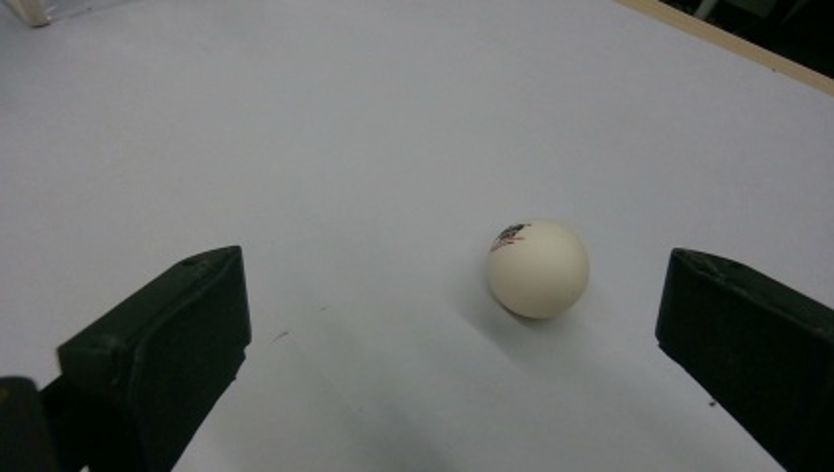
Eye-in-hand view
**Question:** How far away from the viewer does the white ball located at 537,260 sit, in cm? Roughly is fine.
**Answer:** Approx. 16 cm

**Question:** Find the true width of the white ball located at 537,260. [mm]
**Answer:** Approx. 38 mm

